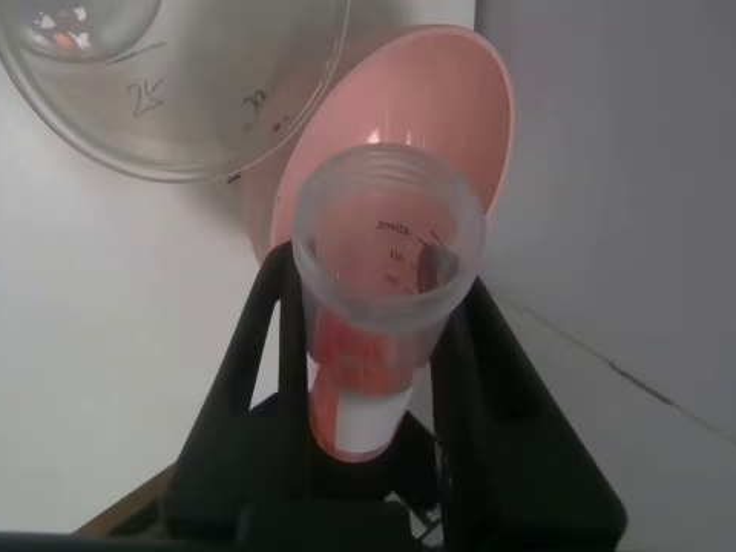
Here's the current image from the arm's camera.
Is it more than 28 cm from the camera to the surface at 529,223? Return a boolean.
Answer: True
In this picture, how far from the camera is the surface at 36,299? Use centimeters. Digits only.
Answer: 21.1
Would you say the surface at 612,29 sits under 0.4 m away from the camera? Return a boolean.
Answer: True
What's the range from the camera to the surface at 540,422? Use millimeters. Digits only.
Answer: 79
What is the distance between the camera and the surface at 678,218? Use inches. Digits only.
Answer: 11.2
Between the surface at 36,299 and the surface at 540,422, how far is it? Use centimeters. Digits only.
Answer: 22.0
